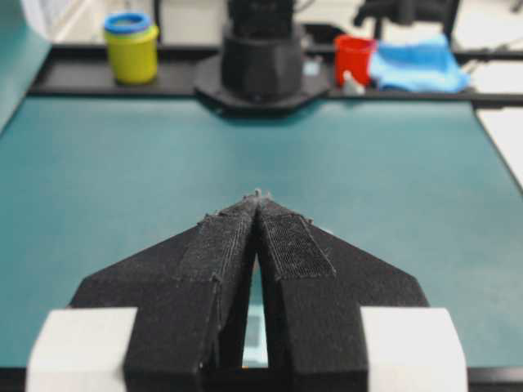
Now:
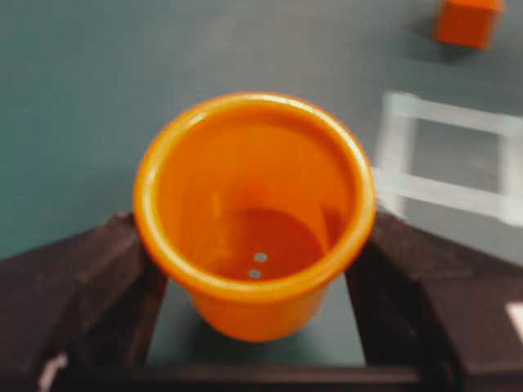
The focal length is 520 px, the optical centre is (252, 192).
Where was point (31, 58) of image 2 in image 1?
out of view
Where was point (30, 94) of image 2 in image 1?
out of view
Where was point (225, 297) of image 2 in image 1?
out of view
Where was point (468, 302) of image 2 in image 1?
on the gripper
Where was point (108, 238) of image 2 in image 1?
on the gripper
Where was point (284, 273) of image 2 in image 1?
out of view
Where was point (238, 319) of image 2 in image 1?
out of view
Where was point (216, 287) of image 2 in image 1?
out of view
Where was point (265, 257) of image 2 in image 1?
out of view
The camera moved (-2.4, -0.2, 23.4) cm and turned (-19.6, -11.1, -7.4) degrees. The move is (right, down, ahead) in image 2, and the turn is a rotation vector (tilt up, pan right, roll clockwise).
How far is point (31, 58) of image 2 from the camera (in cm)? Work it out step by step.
Match in image 1: out of view, so can't triangulate
Depth by eye ≈ 27.0 cm
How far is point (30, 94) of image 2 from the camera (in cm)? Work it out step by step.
Match in image 1: out of view, so can't triangulate
Depth by eye ≈ 25.2 cm
